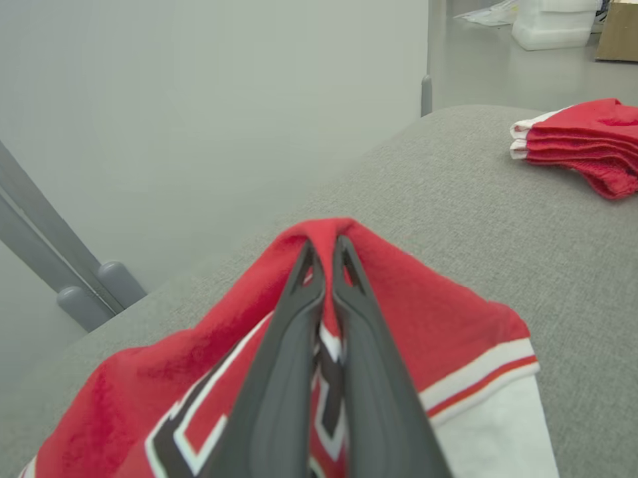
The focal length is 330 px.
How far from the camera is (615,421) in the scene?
0.16m

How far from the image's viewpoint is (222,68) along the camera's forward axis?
20.78 inches

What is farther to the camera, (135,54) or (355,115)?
(355,115)

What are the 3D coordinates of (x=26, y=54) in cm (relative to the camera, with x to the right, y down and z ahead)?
(-36.3, -22.9, 37.2)

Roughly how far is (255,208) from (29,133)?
0.39m

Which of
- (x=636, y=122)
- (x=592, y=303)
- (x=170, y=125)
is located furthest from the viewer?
(x=170, y=125)

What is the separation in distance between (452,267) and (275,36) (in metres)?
0.53

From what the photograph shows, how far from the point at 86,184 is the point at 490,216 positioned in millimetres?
544

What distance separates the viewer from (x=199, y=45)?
49.1 cm

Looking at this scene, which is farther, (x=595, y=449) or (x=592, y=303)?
(x=592, y=303)

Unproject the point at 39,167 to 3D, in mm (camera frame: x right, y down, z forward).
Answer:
(-389, -99, 432)

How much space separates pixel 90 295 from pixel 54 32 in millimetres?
401

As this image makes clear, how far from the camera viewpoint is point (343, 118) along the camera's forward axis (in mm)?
748

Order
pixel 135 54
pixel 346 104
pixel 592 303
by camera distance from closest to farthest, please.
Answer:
pixel 592 303
pixel 135 54
pixel 346 104

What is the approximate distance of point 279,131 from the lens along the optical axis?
65.1 centimetres

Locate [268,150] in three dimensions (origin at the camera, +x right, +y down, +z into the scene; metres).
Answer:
(-0.101, -0.182, 0.652)

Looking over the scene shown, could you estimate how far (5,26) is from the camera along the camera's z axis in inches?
13.75

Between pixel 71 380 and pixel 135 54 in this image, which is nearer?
pixel 71 380

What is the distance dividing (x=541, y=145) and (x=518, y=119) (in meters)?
0.12

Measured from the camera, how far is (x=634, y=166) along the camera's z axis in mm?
260

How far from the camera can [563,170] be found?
0.32 metres

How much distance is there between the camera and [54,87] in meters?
0.40

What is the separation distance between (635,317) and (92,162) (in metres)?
0.63
